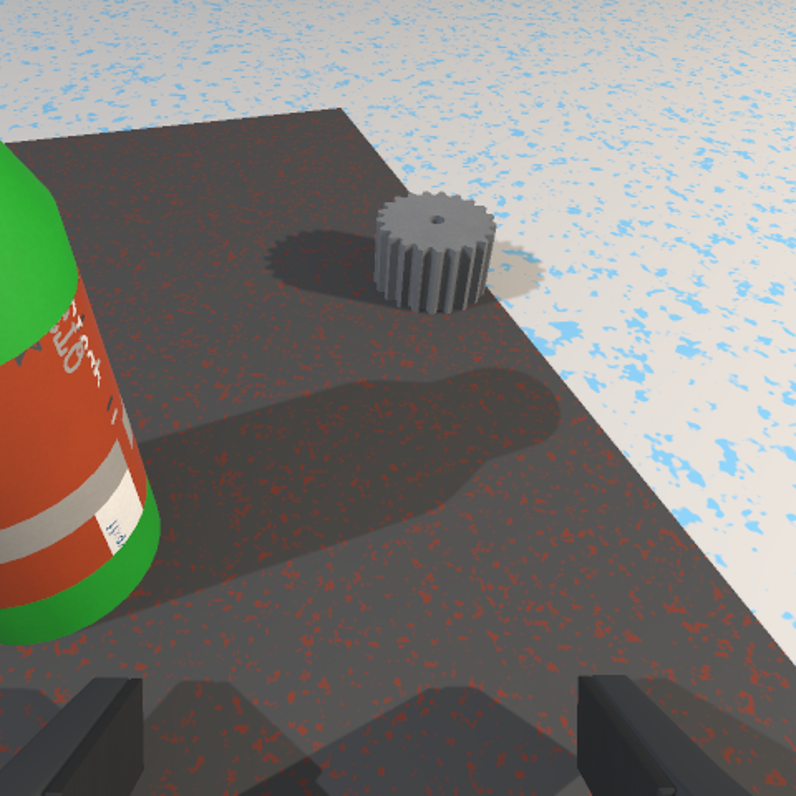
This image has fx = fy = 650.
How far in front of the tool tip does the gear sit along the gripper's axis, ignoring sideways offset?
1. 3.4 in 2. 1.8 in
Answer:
1. 3.4 in
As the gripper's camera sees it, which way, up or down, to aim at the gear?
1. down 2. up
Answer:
2. up
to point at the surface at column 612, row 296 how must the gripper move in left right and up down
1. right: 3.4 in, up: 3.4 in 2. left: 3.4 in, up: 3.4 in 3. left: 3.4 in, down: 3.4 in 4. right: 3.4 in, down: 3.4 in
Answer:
1. right: 3.4 in, up: 3.4 in
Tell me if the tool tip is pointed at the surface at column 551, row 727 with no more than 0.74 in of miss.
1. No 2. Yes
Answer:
1. No
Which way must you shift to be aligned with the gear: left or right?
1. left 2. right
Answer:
2. right
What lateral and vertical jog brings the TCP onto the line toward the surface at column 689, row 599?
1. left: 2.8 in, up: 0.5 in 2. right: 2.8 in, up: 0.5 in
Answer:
2. right: 2.8 in, up: 0.5 in
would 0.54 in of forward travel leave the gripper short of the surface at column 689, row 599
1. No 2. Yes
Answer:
2. Yes
